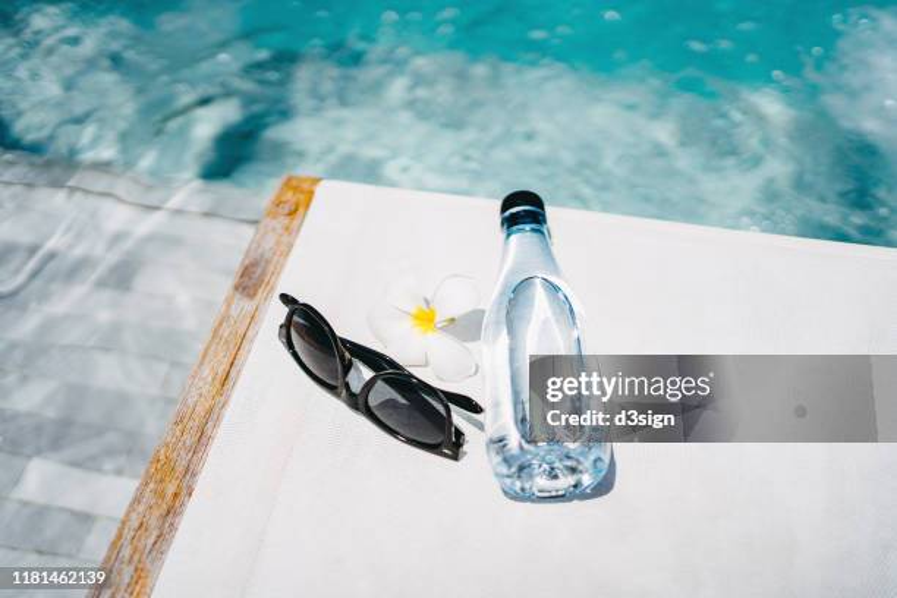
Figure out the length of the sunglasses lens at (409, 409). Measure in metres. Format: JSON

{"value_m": 0.053}

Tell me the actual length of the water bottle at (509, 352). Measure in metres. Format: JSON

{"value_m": 0.203}

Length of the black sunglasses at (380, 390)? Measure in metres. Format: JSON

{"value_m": 0.138}

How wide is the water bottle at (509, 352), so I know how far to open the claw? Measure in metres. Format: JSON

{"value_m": 0.064}

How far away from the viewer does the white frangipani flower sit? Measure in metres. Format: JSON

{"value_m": 0.599}

